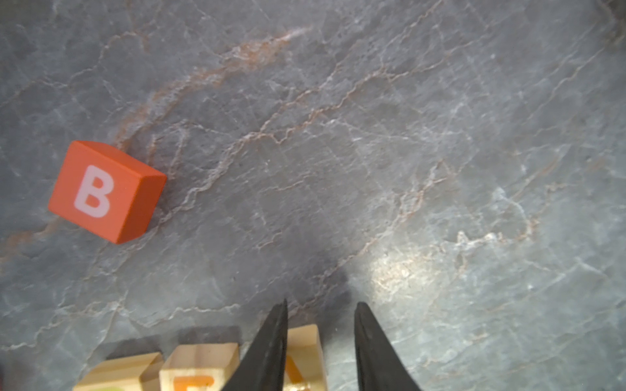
**Question:** Does pixel <448, 127> fall at a range of less than 50 millimeters from the camera?
**Answer:** No.

**Question:** Can you estimate how far pixel <486, 190> is from pixel <433, 240>? Tell me briefly.
**Answer:** Roughly 32 millimeters.

**Question:** Where along the depth axis is pixel <433, 240>, counting from the camera? Tell me briefly.
**Answer:** It's about 102 millimeters away.

